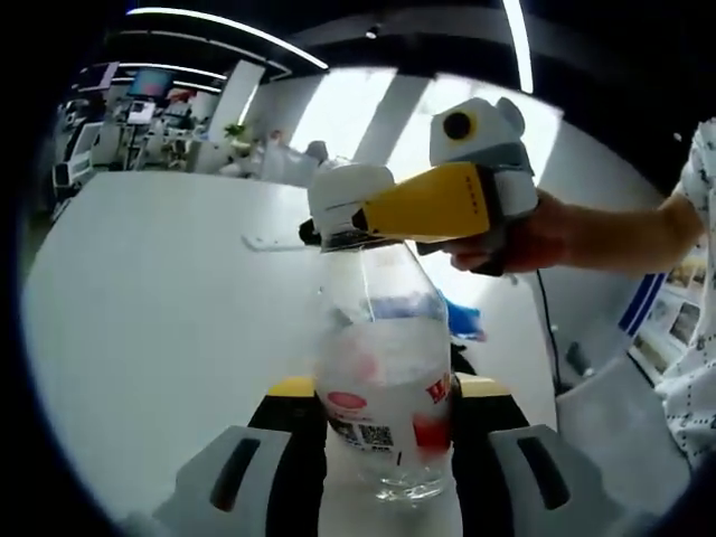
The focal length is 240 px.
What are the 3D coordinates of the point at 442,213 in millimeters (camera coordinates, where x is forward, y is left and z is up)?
(69, -19, 19)

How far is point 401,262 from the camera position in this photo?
0.080 meters

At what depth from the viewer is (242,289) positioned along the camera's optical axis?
26.7 cm

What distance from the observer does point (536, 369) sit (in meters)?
0.404

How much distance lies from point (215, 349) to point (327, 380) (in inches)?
6.70

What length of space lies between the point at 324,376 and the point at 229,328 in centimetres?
18.8

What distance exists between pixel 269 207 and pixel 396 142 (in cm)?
262.3

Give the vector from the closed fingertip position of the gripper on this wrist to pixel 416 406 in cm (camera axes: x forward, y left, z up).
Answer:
(-5.2, -1.5, 0.5)

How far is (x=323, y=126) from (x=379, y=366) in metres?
4.127

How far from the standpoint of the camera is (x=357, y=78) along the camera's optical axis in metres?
2.845

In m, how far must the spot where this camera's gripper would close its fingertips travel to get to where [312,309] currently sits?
0.198

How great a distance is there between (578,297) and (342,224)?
258.2 centimetres

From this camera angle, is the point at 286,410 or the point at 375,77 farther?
the point at 375,77

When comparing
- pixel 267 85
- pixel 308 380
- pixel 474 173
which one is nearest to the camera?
pixel 474 173

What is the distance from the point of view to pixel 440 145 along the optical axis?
15.4 cm

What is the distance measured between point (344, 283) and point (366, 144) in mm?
3334

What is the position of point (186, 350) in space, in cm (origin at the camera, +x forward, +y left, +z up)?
(15.3, 17.7, -6.8)

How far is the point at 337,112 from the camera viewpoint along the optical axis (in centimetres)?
310.4

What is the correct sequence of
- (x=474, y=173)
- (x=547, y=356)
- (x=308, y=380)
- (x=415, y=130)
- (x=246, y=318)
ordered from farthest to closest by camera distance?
(x=415, y=130) > (x=547, y=356) > (x=246, y=318) > (x=308, y=380) > (x=474, y=173)

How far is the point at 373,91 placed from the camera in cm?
276.2

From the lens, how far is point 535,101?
173.9 centimetres

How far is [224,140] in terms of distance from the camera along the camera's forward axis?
2.193 meters

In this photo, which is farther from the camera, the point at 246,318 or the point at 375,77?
the point at 375,77

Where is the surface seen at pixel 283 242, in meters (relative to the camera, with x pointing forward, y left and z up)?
(0.439, 0.193, 0.066)

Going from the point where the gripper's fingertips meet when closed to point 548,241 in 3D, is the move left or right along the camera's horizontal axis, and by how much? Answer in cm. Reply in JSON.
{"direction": "right", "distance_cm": 13.2}

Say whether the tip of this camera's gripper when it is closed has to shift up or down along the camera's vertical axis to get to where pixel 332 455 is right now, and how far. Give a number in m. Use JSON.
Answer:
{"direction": "down", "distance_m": 0.090}

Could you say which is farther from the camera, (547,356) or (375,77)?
(375,77)
